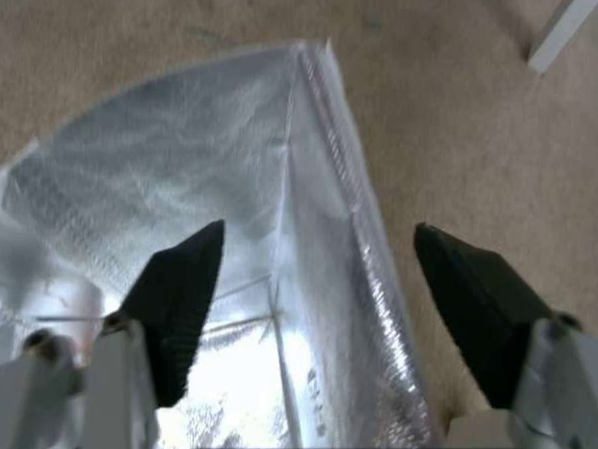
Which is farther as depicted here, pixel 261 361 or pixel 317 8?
pixel 317 8

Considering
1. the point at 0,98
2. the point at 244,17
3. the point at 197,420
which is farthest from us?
the point at 244,17

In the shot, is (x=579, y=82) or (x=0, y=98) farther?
(x=579, y=82)

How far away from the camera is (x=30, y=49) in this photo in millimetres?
438

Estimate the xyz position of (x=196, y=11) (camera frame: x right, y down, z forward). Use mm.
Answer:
(-162, -252, 505)

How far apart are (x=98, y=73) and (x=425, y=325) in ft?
1.597

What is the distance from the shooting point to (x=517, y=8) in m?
0.599

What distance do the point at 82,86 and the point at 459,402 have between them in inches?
21.56

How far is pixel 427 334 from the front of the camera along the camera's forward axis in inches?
14.01

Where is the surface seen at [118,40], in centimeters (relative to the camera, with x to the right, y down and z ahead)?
(-26.3, -20.1, 46.3)

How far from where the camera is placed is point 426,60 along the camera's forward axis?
51.8cm

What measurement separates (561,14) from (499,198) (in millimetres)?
272

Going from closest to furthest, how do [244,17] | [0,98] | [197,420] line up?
[197,420]
[0,98]
[244,17]

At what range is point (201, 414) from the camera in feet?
1.001

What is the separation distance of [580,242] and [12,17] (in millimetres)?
808

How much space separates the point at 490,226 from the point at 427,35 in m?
0.277

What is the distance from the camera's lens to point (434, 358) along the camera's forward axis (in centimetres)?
34.8

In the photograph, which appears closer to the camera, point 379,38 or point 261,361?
point 261,361

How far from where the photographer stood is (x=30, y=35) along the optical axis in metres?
0.448

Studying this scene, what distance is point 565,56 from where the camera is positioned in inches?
21.79

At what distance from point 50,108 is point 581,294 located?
0.676 m

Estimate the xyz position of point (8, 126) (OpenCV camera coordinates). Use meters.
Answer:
(-0.361, -0.092, 0.391)

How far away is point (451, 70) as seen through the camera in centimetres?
51.4
